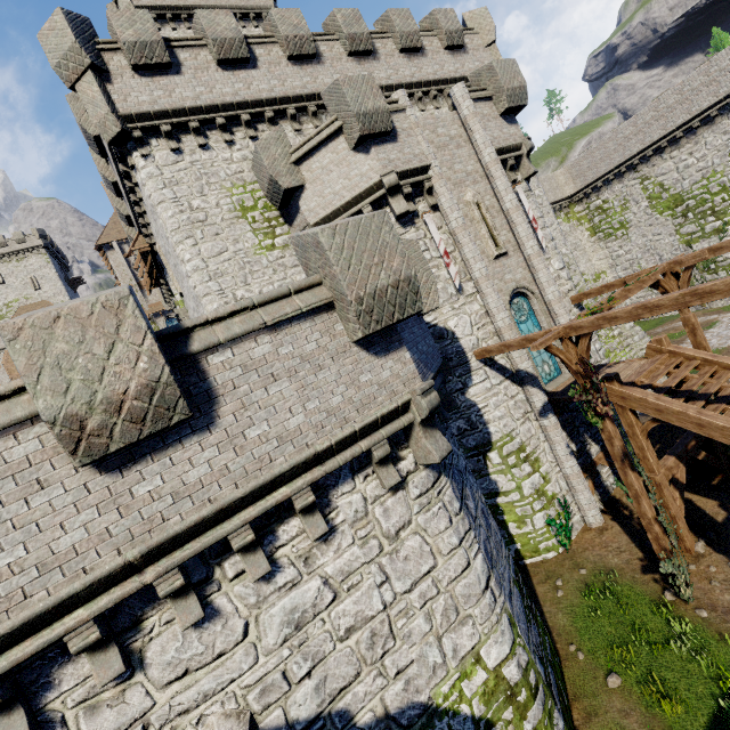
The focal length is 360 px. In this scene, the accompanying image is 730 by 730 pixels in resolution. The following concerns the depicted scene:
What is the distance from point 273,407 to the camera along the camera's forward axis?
552cm

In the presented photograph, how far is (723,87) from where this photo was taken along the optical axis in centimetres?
2381

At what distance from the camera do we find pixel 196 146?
44.8 ft

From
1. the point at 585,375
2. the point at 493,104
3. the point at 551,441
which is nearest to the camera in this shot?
the point at 585,375

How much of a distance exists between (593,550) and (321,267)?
13.4m

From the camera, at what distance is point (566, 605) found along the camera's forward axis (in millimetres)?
11031

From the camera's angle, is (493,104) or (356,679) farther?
(493,104)

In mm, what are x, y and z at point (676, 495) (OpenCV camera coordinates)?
(9295, 3891, 10875)

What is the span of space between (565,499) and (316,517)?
10940 mm

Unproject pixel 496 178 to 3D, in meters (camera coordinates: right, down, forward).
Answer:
(5.09, -7.20, 14.09)

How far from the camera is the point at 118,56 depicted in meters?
12.7

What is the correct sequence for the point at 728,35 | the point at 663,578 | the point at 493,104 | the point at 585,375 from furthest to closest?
the point at 728,35
the point at 493,104
the point at 663,578
the point at 585,375

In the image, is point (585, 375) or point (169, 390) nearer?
point (169, 390)

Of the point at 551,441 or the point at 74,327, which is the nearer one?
the point at 74,327

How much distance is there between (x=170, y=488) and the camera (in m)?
4.85

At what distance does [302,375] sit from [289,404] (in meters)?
0.50

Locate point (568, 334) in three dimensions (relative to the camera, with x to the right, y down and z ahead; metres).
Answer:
(5.32, -0.79, 9.54)

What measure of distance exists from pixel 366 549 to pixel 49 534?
14.4 feet

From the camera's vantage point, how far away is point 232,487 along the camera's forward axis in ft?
16.9

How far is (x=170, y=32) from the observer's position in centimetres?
2497

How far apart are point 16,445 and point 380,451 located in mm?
4811

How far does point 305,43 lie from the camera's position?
15297mm

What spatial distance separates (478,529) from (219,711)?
5.37 metres
